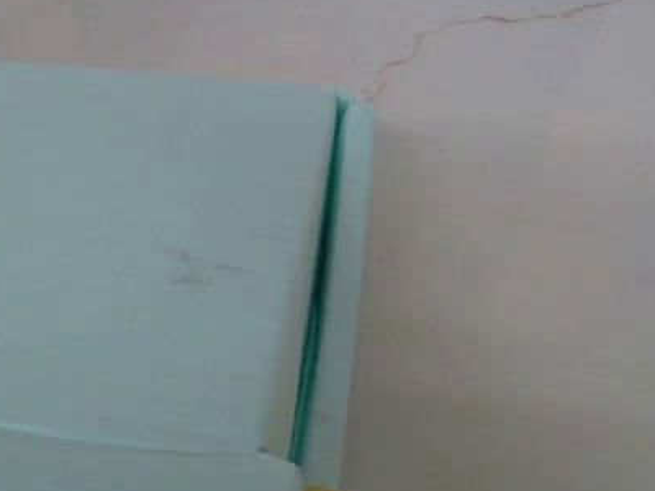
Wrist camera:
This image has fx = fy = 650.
The distance from the box located at x=23, y=261 to point x=583, y=113 is 16.5 cm.
From the lens, the box located at x=23, y=261 is about 10.0 cm away.
In the real scene, point x=126, y=216 and point x=200, y=424 are separated by 4.6 cm, point to point.
Looking through the camera, point x=611, y=198 is about 18.1 cm away.
The scene depth at point x=434, y=133 is 19.6 cm.
From the lens, point x=35, y=226 is about 10.7 cm away.
